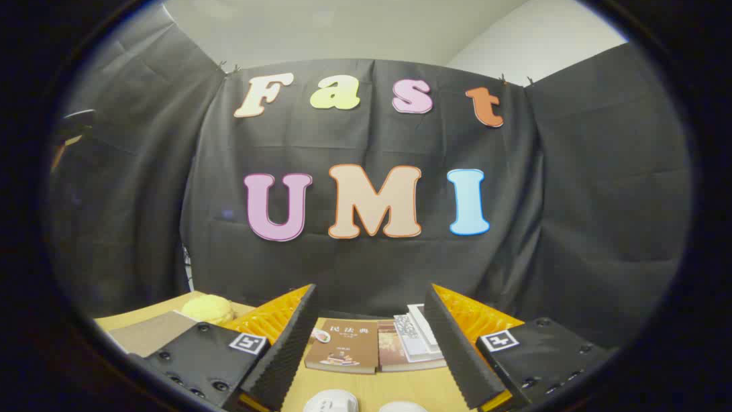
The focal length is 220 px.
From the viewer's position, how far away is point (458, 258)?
819 millimetres

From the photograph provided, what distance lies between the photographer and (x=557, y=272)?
643 mm

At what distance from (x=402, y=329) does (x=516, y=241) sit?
0.674 m

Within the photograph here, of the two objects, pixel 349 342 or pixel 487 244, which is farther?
pixel 487 244

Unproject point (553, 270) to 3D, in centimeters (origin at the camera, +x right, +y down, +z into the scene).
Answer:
(82.5, 33.9, 67.1)

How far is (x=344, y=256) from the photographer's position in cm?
86.6

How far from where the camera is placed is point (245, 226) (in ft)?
2.892

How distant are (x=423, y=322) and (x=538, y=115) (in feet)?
4.409

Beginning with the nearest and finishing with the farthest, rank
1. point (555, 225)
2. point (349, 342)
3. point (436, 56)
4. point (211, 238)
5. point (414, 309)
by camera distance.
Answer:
1. point (349, 342)
2. point (414, 309)
3. point (555, 225)
4. point (211, 238)
5. point (436, 56)

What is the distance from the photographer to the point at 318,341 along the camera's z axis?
0.478 m

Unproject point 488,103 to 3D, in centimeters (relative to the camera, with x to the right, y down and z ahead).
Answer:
(66.3, -64.2, 94.2)

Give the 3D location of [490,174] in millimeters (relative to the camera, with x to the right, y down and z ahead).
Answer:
(562, -165, 879)

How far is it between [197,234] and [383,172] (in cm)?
97.6

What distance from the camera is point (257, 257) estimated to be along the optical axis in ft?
2.829

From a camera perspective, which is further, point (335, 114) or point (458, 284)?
point (335, 114)

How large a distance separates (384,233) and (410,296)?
319 mm

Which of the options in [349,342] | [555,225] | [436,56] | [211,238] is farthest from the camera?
[436,56]

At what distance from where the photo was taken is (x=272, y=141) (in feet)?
3.101

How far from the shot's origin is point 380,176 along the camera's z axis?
0.905 m

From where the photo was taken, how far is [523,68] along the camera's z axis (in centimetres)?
93.6

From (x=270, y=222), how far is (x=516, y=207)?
1.084 metres

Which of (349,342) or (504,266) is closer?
(349,342)

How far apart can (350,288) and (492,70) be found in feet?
6.656
